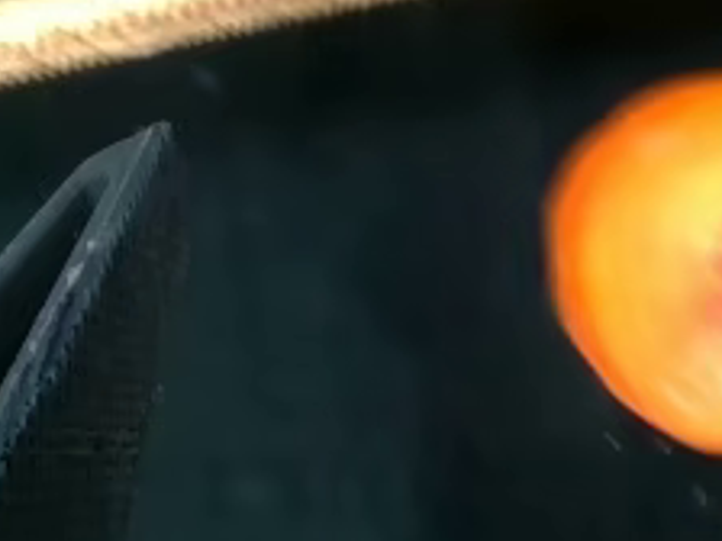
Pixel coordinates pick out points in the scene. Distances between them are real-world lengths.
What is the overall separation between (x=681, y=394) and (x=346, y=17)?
0.352 ft

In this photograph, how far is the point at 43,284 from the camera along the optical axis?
9.9 cm

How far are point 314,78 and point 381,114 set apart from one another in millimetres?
16

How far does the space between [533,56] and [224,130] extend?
0.227 ft

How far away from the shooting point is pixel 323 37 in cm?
22.4

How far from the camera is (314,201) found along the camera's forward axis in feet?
0.75

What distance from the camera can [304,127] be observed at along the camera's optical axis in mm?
227

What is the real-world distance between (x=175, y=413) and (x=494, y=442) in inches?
2.75

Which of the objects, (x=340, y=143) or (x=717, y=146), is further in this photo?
(x=340, y=143)

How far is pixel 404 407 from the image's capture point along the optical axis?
0.23 metres

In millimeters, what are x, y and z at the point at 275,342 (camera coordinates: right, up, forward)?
(-18, -15, 232)

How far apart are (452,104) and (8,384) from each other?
153mm

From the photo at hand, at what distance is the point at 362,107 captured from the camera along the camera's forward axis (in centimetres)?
22.6

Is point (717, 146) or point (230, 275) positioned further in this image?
point (230, 275)

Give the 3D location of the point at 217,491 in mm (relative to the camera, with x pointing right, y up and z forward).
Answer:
(-30, -47, 234)

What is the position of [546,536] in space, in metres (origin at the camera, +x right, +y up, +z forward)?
(0.043, -0.060, 0.238)

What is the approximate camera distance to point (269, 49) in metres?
0.22

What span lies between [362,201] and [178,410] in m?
0.06

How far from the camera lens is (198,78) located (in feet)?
0.74

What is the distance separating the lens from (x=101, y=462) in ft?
0.33
